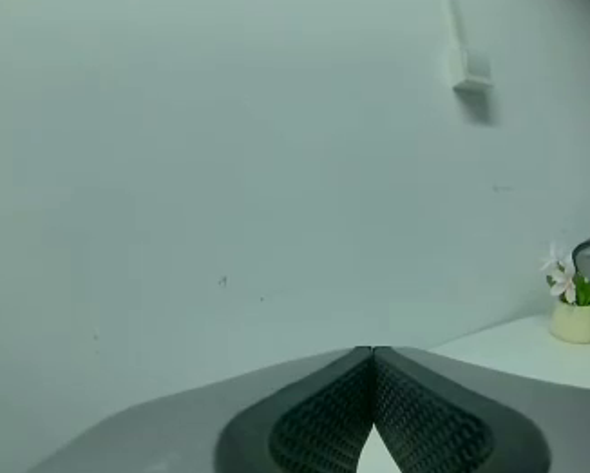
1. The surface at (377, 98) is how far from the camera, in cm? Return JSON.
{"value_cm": 43.4}
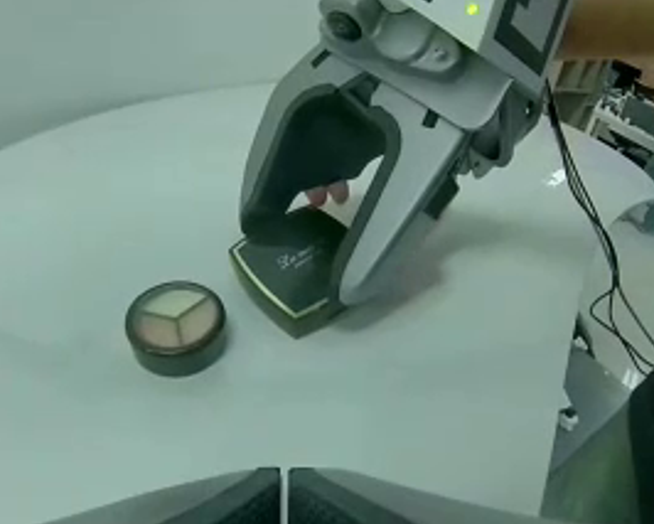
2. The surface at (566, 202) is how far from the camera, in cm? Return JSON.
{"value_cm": 39.5}
